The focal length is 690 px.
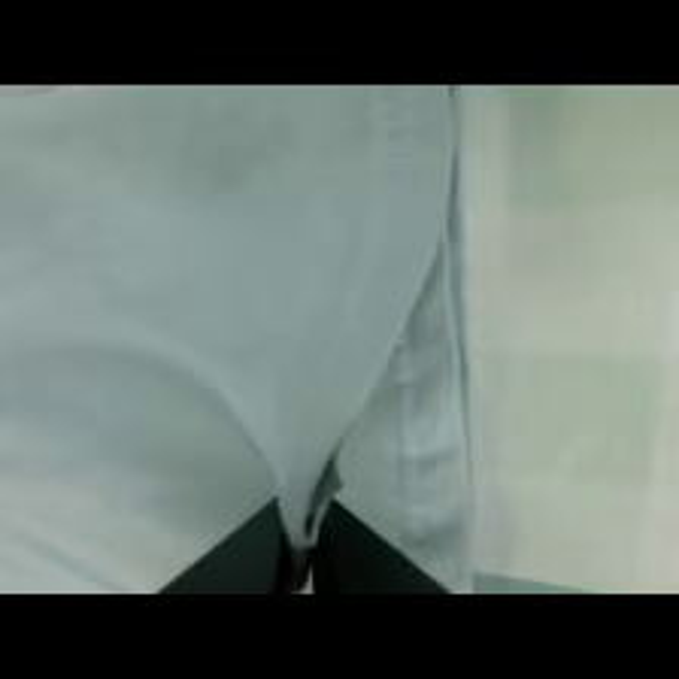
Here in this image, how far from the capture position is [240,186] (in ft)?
0.707

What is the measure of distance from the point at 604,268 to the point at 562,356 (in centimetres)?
2.8

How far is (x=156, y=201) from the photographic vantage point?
22.6 centimetres

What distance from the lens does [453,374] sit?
21.7 cm

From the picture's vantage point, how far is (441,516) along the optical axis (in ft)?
0.780

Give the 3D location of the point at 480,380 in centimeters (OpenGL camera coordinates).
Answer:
(5.8, -0.1, -21.6)

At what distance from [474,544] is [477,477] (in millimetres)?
28

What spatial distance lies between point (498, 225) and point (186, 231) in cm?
9.8

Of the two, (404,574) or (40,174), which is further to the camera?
(40,174)

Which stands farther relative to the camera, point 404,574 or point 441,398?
point 441,398

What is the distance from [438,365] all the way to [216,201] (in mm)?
87

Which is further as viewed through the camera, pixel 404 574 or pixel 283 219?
pixel 283 219

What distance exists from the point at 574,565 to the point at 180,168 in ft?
0.597

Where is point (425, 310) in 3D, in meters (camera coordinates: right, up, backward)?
(0.040, 0.020, -0.212)

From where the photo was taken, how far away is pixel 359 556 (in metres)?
0.149

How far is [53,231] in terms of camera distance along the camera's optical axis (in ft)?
0.792

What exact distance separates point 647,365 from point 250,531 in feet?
0.393

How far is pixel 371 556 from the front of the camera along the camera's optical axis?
149 mm

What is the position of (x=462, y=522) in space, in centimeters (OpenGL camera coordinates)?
(5.8, -5.0, -23.9)

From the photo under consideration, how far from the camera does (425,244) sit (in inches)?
8.01

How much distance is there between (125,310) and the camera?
0.244 metres
